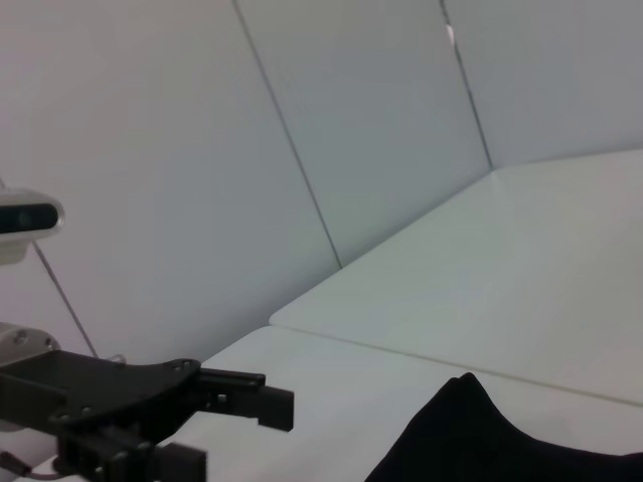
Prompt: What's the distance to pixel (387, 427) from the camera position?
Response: 20 in.

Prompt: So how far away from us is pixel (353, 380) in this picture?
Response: Depth: 24 in.

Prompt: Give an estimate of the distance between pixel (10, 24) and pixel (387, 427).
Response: They're about 24 in apart.

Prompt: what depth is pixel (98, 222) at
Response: It's 30 in away.

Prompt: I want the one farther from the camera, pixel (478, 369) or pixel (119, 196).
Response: Pixel (119, 196) sits farther back.

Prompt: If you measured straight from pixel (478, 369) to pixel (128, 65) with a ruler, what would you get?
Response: ~22 in

